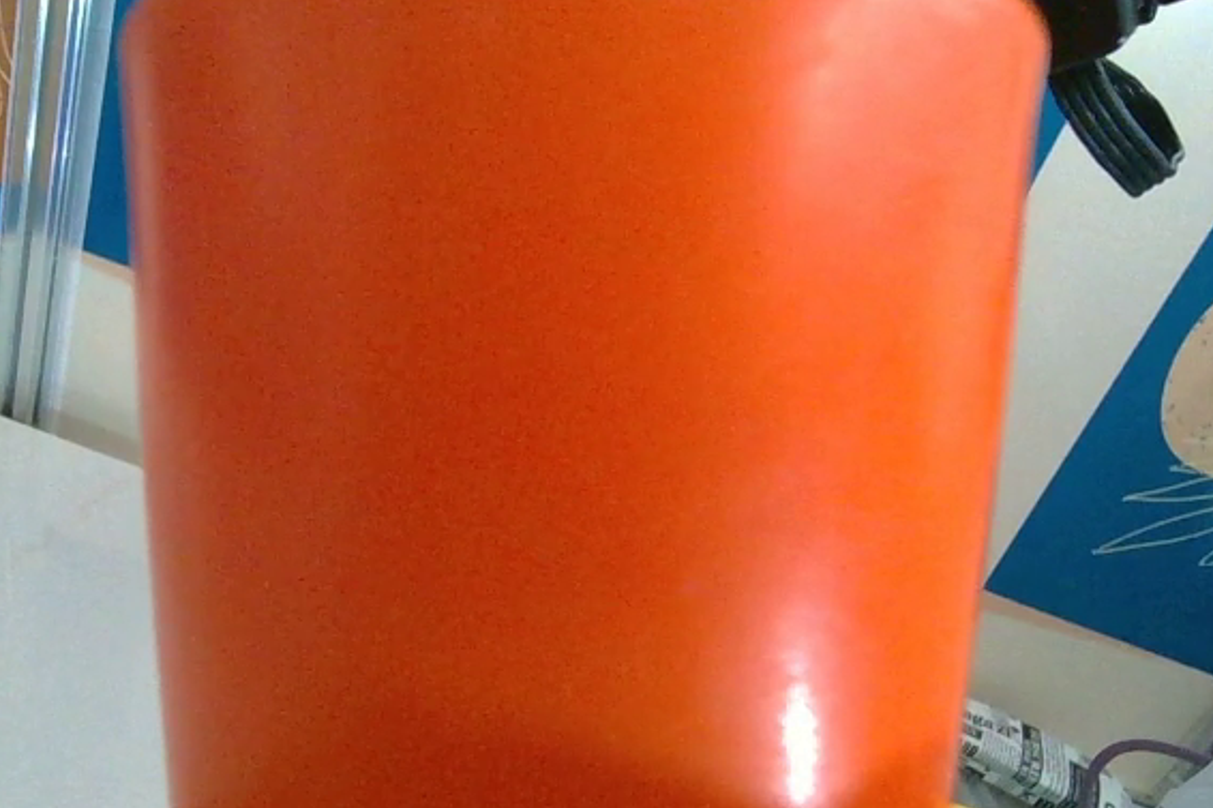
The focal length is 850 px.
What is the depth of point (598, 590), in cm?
4.8
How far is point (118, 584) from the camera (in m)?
0.503
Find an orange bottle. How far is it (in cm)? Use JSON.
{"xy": [573, 311], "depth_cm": 4.5}
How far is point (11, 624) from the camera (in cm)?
44.5
